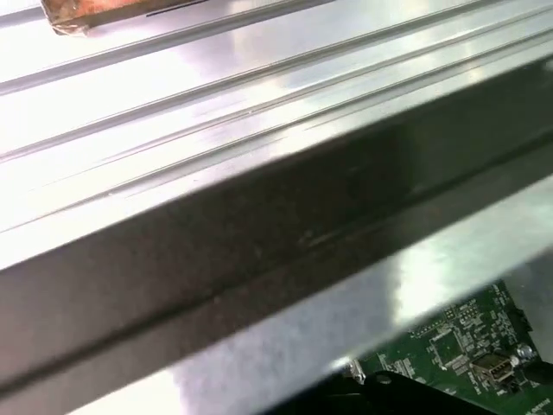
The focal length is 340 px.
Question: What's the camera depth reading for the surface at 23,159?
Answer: About 7in

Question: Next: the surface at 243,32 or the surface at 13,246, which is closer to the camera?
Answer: The surface at 13,246

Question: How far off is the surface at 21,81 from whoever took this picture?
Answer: About 7in

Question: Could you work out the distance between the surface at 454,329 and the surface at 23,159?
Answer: About 10in

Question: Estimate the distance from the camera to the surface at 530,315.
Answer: About 8in

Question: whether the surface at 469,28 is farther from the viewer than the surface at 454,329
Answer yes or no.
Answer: Yes

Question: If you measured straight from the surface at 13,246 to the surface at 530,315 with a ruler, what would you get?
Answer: About 12in

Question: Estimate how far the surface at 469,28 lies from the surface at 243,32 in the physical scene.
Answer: About 6in

